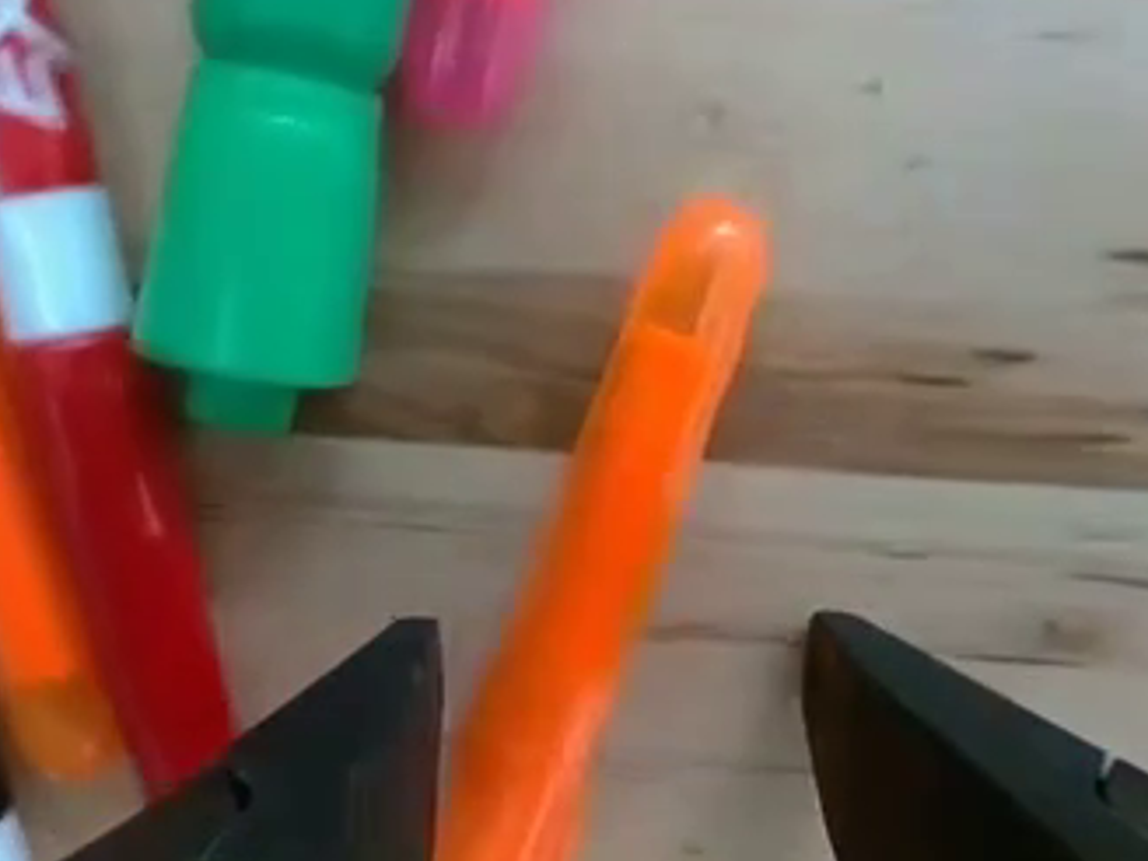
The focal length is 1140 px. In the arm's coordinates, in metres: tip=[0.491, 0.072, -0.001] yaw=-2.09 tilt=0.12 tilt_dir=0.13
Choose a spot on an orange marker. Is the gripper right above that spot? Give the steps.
Orange marker: pixel (512, 827)
Where the gripper would land: (636, 657)
Gap right in the image ≈ -0.011 m
Gap up in the image ≈ -0.015 m
Image right, in the arm's axes = (cos(yaw), sin(yaw)) = (cos(-2.09), sin(-2.09)) = (-0.496, -0.868)
Image up, in the arm's axes = (-sin(yaw), cos(yaw)) = (0.868, -0.496)
Move = gap right * image right + gap up * image up = -0.011 * (-0.496, -0.868) + (-0.015) * (0.868, -0.496) = (-0.008, 0.017) m
New position = tip + move = (0.491, 0.072) + (-0.008, 0.017) = (0.483, 0.089) m
Distance to move = sqrt((-0.008)^2 + 0.017^2) = 0.019 m
Lined up (within 0.02 m)? 0.019 < 0.02, so yes
